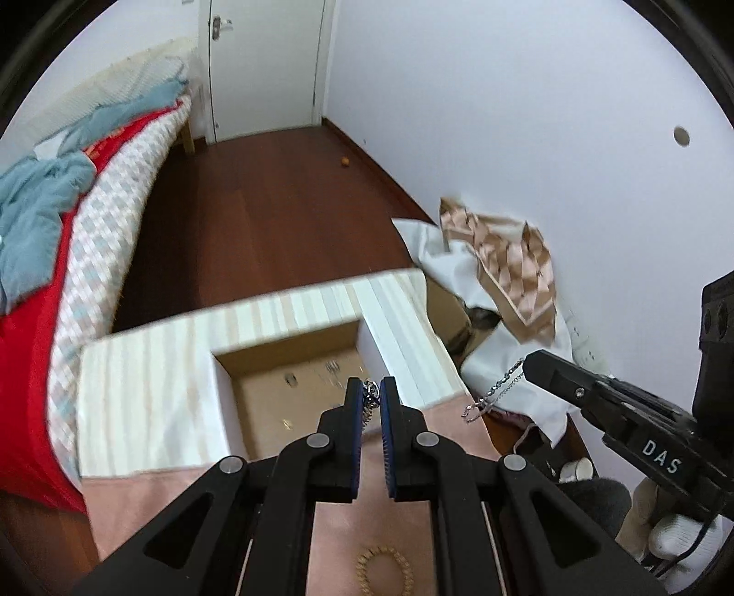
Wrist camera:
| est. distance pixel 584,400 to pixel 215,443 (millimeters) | 347 |
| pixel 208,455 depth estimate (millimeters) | 256 |
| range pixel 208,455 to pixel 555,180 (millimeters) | 932 |
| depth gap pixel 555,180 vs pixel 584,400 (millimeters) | 480 |
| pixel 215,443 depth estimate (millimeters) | 267 |
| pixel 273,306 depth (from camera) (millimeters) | 384 |
